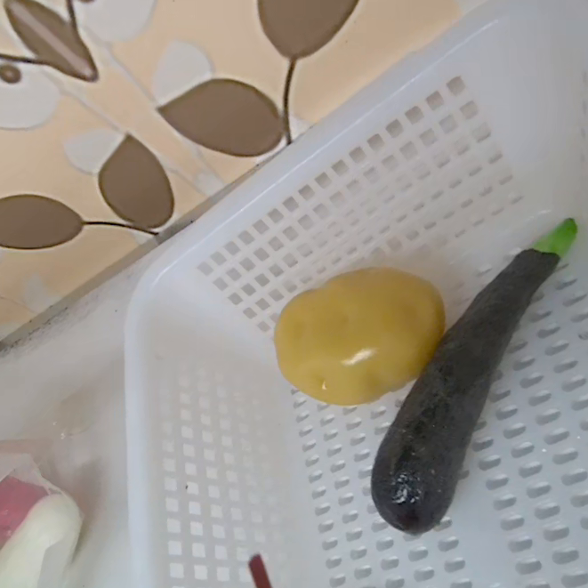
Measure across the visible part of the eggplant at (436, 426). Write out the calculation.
True size: about 14.1 cm
Edges: (391, 525), (518, 252)
Size in the image = sqrt((518 - 391)^2 + (525 - 252)^2) = 301 px
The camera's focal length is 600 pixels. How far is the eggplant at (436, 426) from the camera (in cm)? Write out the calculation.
Distance = focal length * true size / size in the image = 600 * 14.1 / 301 = 28.1 cm
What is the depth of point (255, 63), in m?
0.45
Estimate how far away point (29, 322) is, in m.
0.72
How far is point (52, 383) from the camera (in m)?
0.60
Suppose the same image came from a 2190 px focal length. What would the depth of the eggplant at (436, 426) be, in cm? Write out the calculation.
Distance = focal length * true size / size in the image = 2190 * 14.1 / 301 = 102.6 cm
